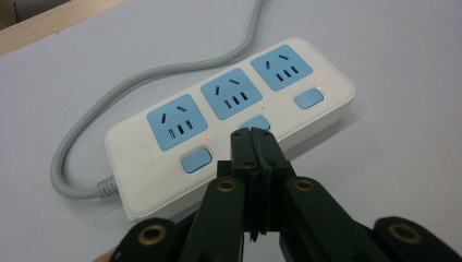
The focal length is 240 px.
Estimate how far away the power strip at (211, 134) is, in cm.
16.1
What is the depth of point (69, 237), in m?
0.16
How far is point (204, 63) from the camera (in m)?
0.22
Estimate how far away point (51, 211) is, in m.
0.17
